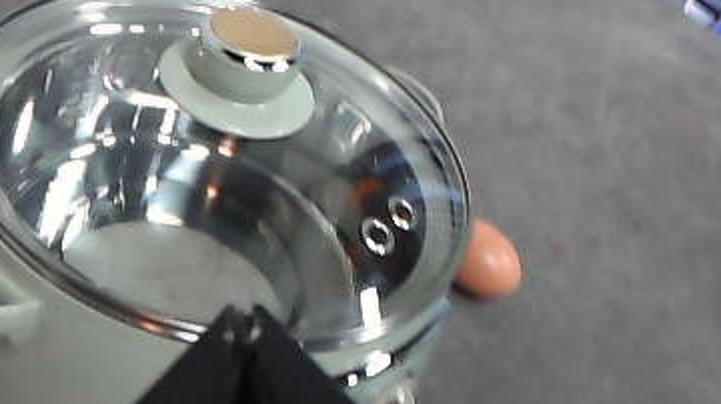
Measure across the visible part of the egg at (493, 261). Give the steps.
Actual size ≈ 4.2 cm
Opposite edges: (482, 297), (502, 234)
Size in the image = √((502 - 482)² + (297 - 234)²) = 66 px
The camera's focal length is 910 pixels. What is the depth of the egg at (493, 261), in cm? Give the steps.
Distance = focal length · actual size / size in the image = 910 · 4.2 / 66 = 57.9 cm
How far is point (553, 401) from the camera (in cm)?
53.1
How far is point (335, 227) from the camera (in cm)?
50.0
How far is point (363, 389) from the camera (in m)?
0.357
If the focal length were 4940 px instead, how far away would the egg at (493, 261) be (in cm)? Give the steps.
Distance = focal length · actual size / size in the image = 4940 · 4.2 / 66 = 314.4 cm
